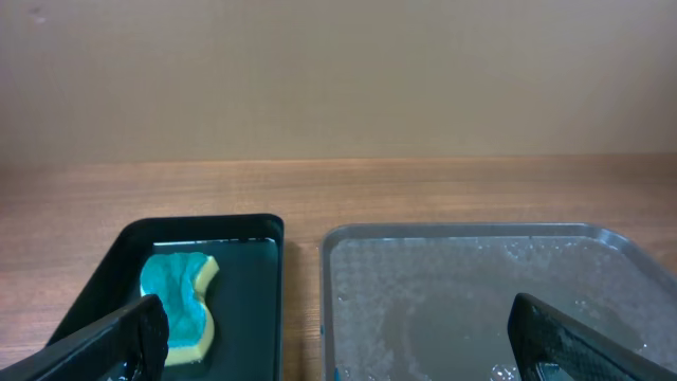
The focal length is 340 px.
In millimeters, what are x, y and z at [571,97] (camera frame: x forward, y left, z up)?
(630, -431, 174)

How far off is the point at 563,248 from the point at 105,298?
54.1cm

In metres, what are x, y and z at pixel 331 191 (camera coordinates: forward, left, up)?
(0.549, 0.012, 0.001)

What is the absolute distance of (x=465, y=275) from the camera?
40.1cm

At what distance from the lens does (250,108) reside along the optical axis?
57.3 centimetres

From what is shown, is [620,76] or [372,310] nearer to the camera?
[372,310]

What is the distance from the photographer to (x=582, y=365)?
68mm

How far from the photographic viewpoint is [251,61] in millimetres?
532

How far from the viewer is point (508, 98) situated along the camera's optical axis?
0.62 meters

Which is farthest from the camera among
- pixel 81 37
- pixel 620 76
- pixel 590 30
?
pixel 620 76

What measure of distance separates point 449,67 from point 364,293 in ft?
1.34

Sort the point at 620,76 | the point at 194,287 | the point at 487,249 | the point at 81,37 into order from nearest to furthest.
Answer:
the point at 194,287 < the point at 487,249 < the point at 81,37 < the point at 620,76

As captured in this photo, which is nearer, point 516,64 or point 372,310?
point 372,310

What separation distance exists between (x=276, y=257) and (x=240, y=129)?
0.27 metres

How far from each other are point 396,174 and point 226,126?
30.3cm

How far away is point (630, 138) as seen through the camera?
697 millimetres

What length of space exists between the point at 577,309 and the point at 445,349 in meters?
0.16

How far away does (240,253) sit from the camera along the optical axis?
417 mm

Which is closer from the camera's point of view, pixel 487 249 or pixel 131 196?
pixel 487 249

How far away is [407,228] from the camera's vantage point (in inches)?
17.95

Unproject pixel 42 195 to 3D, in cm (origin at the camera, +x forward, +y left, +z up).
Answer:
(51.5, 45.0, -0.5)

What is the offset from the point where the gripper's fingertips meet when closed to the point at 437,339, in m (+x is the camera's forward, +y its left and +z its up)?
(0.235, -0.096, -0.109)

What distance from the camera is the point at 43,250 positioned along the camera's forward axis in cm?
41.5

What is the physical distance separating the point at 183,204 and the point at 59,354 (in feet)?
1.56

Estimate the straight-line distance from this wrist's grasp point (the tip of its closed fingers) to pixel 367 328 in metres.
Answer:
0.26

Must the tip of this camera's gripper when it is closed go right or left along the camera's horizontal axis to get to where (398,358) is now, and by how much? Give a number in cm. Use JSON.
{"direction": "right", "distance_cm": 5.5}

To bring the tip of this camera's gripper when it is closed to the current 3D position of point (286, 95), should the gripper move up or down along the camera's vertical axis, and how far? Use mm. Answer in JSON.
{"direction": "up", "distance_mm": 192}
